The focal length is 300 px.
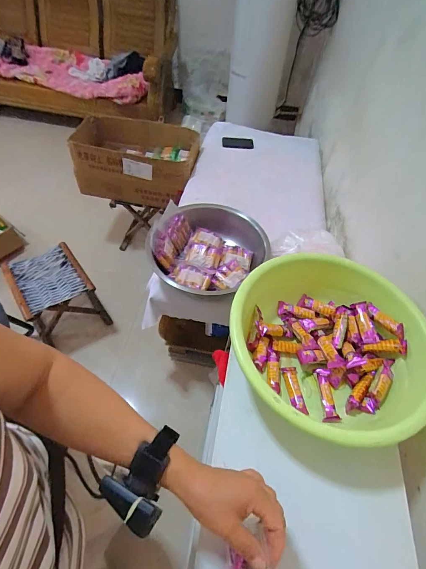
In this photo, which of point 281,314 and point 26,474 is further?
point 281,314

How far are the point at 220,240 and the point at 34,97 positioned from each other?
7.052 ft

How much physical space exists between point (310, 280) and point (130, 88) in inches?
83.33

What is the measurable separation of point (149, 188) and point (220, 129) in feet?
1.558

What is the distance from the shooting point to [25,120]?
234.2 centimetres

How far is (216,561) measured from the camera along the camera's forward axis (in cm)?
38.8

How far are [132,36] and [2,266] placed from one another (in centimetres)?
196.5

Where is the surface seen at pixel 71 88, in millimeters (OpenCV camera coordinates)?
(-994, -1375, 2196)

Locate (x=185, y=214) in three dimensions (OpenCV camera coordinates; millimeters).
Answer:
(-95, -238, 1043)

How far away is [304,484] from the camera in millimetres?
454

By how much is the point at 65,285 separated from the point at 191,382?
660 millimetres

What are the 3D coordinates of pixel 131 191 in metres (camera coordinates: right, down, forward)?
(-0.379, -0.433, 1.437)

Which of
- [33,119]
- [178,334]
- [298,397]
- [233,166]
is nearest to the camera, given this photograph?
[298,397]

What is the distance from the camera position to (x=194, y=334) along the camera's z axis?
1298mm

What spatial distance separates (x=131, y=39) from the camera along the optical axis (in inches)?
88.03

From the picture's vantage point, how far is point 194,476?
310mm

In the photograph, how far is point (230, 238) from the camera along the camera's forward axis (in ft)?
3.495

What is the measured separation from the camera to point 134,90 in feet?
6.838

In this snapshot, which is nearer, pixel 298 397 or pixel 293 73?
pixel 298 397

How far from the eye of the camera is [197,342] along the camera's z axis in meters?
1.300

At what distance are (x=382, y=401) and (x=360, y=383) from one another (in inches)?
1.70

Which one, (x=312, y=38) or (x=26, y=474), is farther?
(x=312, y=38)

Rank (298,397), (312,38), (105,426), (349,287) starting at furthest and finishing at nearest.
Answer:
(312,38), (349,287), (298,397), (105,426)
